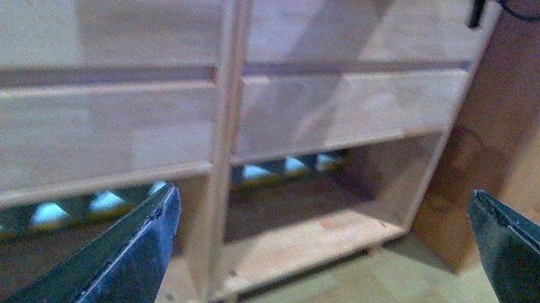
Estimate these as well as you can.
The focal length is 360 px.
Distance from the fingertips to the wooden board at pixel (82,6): 15.6 inches.
